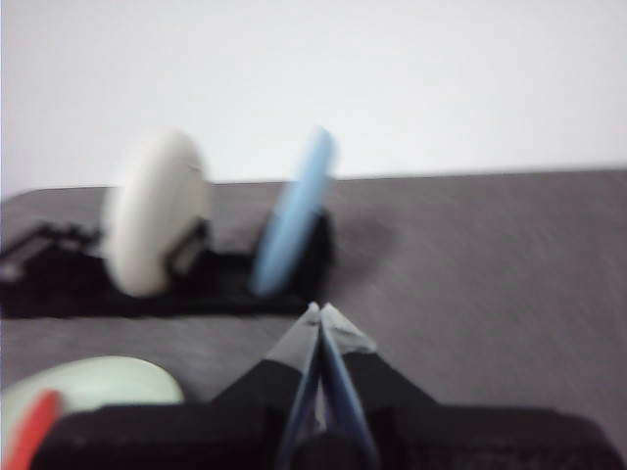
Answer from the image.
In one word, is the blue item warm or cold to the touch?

Unknown; a photo can't show its temperature.

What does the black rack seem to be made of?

It looks like plastic or coated metal, though the blur makes it hard to be sure.

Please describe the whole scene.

A gripper reaches in from the bottom of the view over a dark grey surface with a pale background behind it. On the left, a black rack holds a whitish dish and a blue one standing on edge. In the lower left corner, a pale green plate has a reddish-orange object on or over it.

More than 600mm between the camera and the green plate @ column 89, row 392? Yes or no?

No

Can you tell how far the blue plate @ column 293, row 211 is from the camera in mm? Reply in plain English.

Approximately 399mm.

